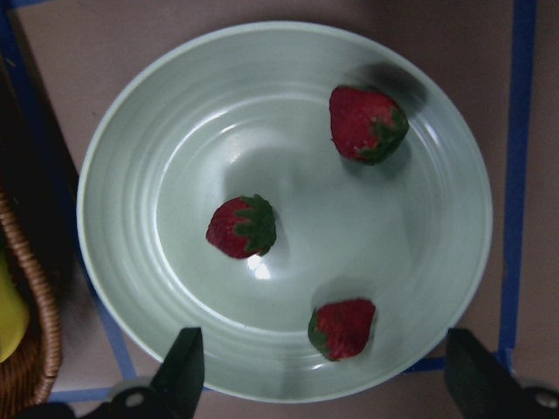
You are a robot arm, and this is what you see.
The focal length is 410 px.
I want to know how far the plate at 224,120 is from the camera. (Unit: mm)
Looks like 196 mm.

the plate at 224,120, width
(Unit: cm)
19.2 cm wide.

